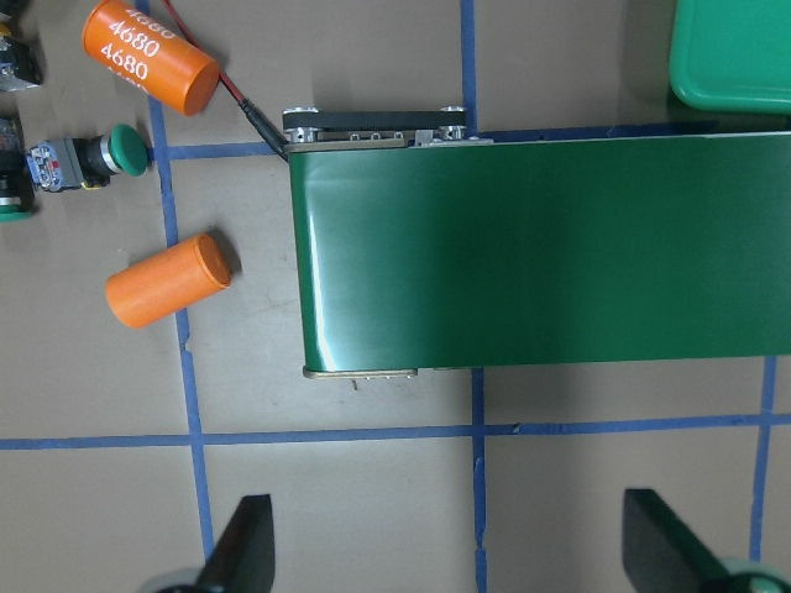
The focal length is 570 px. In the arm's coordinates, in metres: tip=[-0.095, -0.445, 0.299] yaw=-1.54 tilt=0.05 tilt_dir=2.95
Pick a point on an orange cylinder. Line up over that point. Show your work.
Orange cylinder: at (125, 40)
Where the gripper would land: (423, 327)
Error right in the picture: about -0.198 m
Error up in the picture: about 0.199 m
Picture right, in the arm's axes = (cos(yaw), sin(yaw)) = (cos(-1.54), sin(-1.54)) = (0.031, -1.000)
Picture up, in the arm's axes = (-sin(yaw), cos(yaw)) = (1.000, 0.031)
Move = error right * picture right + error up * picture up = -0.198 * (0.031, -1.000) + 0.199 * (1.000, 0.031) = (0.193, 0.204) m
Target = tip + move = (-0.095, -0.445) + (0.193, 0.204) = (0.098, -0.241) m
Length of the move = sqrt(0.193^2 + 0.204^2) = 0.281 m
Lined up before moving (within 0.02 m)? 0.281 >= 0.02, so no
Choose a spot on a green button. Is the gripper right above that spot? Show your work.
Green button: at (127, 148)
Where the gripper would land: (423, 327)
Error right in the picture: about -0.213 m
Error up in the picture: about 0.129 m
Picture right, in the arm's axes = (cos(yaw), sin(yaw)) = (cos(-1.54), sin(-1.54)) = (0.031, -1.000)
Picture up, in the arm's axes = (-sin(yaw), cos(yaw)) = (1.000, 0.031)
Move = error right * picture right + error up * picture up = -0.213 * (0.031, -1.000) + 0.129 * (1.000, 0.031) = (0.122, 0.217) m
Target = tip + move = (-0.095, -0.445) + (0.122, 0.217) = (0.027, -0.228) m
Length of the move = sqrt(0.122^2 + 0.217^2) = 0.249 m
Lined up (within 0.02 m)? 0.249 >= 0.02, so no
